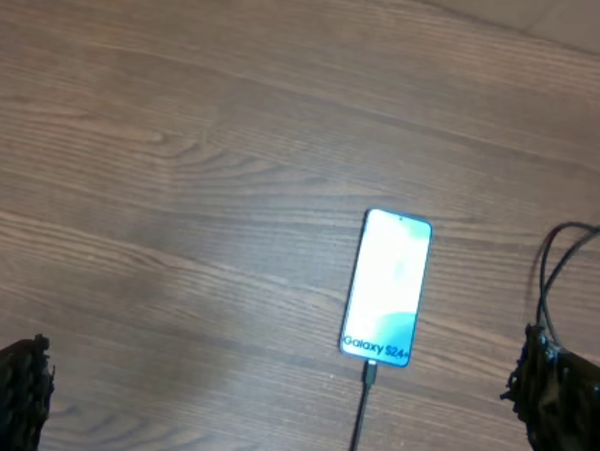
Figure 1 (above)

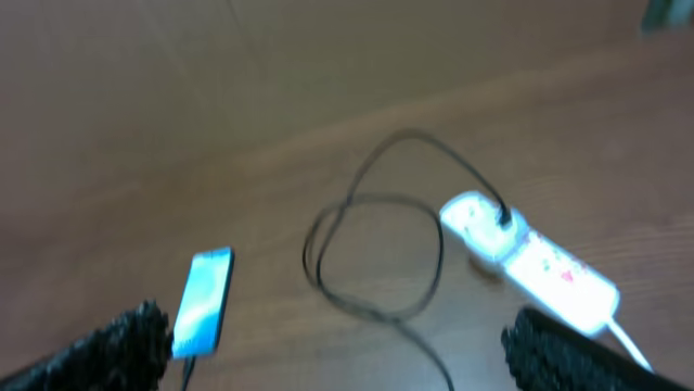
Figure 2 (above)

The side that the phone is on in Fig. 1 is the right.
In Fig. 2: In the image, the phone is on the left.
